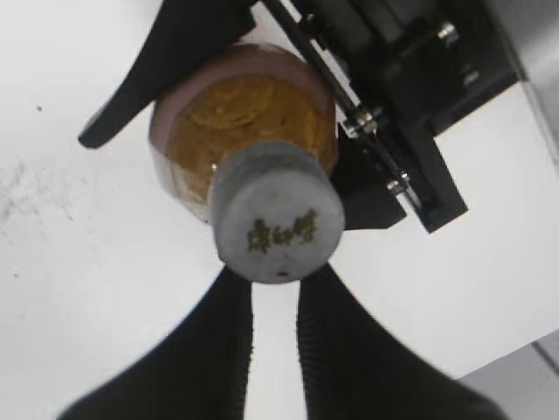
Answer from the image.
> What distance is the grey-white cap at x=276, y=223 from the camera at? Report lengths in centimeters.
8.9 cm
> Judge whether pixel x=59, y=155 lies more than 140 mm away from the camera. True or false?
True
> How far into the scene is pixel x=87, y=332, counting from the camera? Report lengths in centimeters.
36.2 cm
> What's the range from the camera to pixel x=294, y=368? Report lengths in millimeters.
432 mm
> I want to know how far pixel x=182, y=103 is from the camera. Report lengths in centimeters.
13.1 cm
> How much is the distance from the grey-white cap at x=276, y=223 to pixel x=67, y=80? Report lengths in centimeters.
23.8 cm
